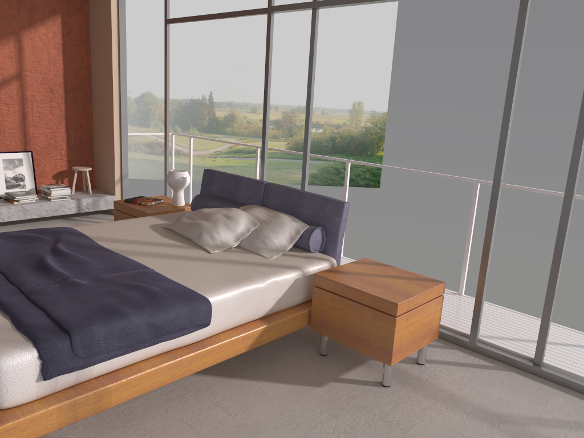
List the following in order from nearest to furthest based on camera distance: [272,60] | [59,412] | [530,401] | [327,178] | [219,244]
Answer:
[59,412] → [530,401] → [219,244] → [272,60] → [327,178]

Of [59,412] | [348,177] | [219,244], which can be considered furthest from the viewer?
[348,177]

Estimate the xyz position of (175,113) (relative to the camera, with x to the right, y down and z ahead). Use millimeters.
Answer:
(-5230, -4742, 22791)

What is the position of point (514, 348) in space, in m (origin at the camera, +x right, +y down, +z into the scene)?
(1.52, 0.88, 3.45)

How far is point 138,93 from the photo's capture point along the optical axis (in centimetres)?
2241

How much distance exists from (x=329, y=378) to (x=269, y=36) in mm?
2995

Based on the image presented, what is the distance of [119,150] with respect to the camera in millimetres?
6575

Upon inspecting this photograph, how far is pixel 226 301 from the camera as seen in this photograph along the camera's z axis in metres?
2.86

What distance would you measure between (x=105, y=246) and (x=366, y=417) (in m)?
2.07

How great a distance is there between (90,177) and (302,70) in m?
17.5

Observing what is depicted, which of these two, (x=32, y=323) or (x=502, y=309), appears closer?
(x=32, y=323)

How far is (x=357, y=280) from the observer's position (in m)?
3.16

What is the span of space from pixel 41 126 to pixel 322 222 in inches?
175

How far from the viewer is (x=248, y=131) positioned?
76.6ft

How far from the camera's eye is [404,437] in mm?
2571

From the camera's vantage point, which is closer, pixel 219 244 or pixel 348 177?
pixel 219 244

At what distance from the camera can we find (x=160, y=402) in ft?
8.99

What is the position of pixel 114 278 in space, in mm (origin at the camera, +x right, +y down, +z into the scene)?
(-1005, 335, 2870)

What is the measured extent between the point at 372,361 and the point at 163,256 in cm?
155

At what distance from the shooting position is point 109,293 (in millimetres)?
2630

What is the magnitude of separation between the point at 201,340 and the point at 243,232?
1.07 metres

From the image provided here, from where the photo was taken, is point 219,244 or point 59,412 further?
point 219,244

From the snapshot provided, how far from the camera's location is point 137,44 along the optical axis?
2192 cm
